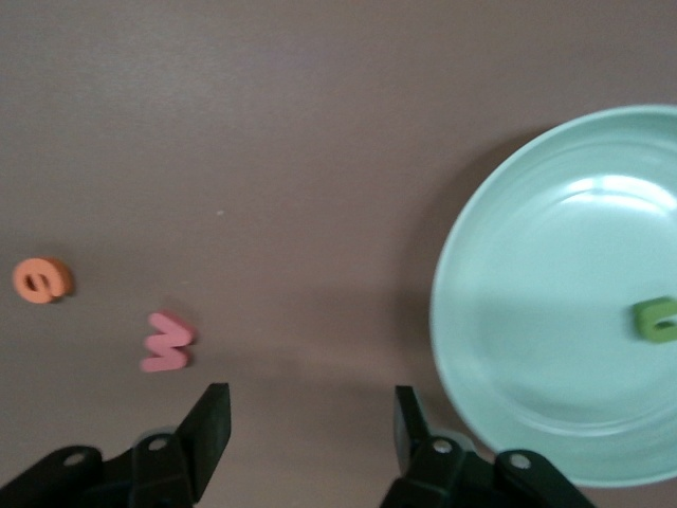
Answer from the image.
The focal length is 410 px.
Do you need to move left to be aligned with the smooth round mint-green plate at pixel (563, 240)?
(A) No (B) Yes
(A)
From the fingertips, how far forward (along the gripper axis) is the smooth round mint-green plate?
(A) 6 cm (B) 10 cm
(A)
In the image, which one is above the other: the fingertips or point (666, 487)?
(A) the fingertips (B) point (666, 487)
(A)
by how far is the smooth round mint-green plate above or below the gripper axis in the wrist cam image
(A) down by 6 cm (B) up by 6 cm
(B)
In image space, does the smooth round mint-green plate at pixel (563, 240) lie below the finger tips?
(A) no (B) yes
(A)
